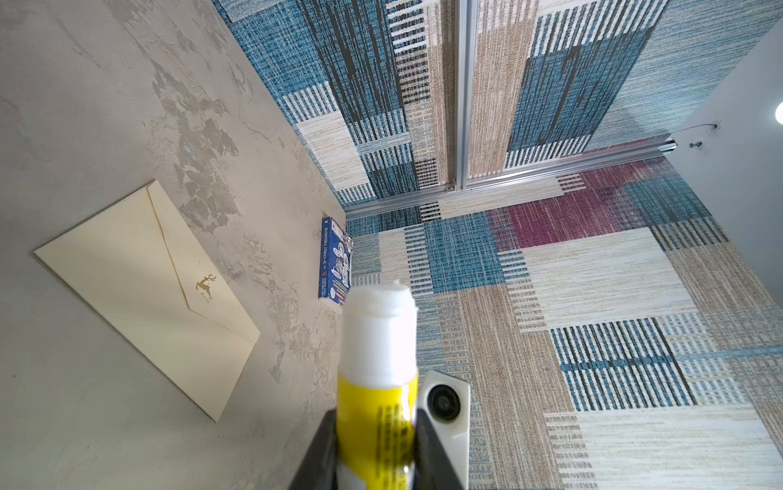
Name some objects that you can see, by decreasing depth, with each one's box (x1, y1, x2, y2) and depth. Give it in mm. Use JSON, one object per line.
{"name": "blue box", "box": [319, 217, 353, 314], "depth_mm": 670}
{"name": "cream envelope", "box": [35, 181, 259, 421], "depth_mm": 242}
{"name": "white speaker", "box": [417, 370, 471, 489], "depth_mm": 191}

